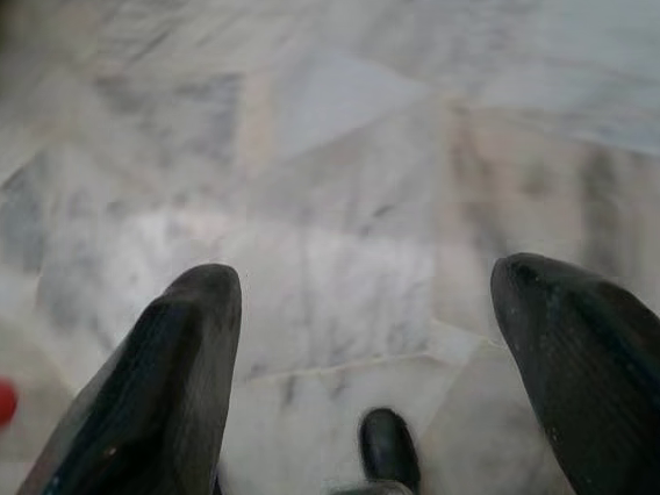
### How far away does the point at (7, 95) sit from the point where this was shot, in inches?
34.3 in from the camera.

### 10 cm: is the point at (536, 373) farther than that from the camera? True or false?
false

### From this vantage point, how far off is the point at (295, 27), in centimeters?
That's 83.8 cm.

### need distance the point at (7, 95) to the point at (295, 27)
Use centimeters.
Looks like 55.5 cm.

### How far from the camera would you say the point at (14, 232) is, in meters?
Roughly 0.825 m from the viewpoint.

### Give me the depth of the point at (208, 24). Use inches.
Its depth is about 33.4 in.

